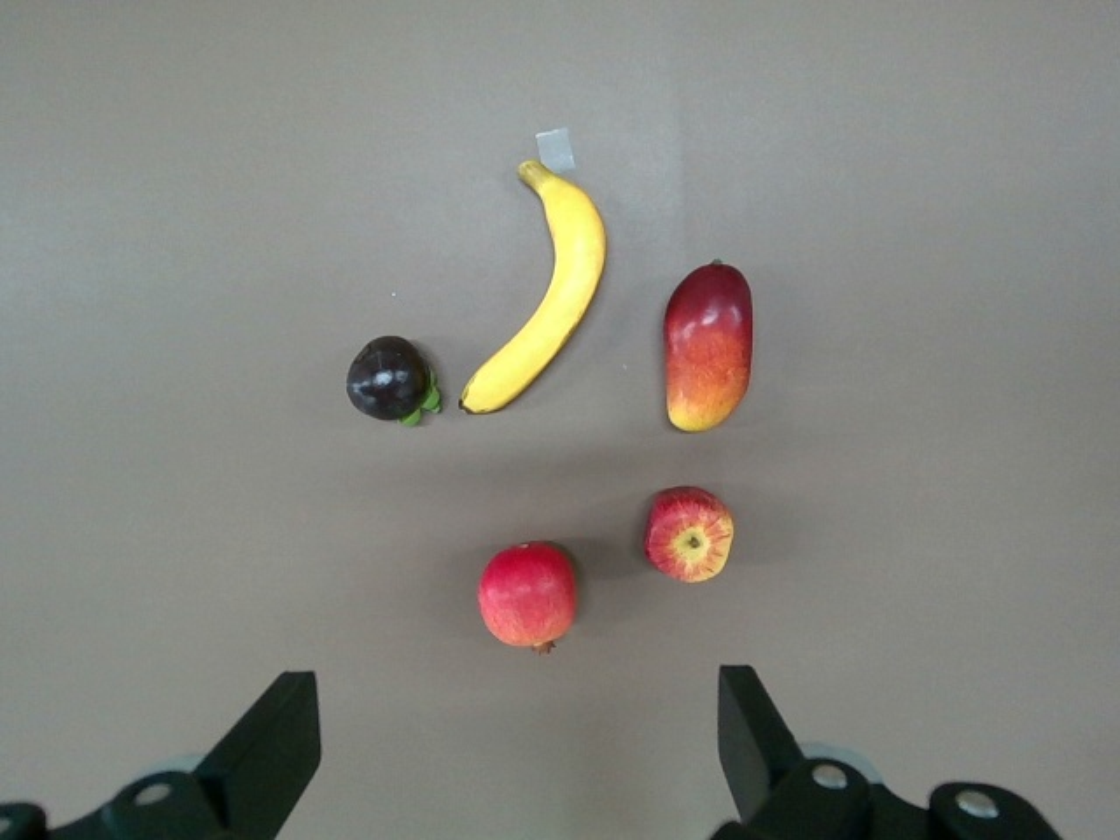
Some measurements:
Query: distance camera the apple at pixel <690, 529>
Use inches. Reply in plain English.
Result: That's 19.2 inches.
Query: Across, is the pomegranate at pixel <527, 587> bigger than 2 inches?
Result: Yes
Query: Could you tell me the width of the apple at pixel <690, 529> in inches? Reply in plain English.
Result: 2.4 inches, roughly.
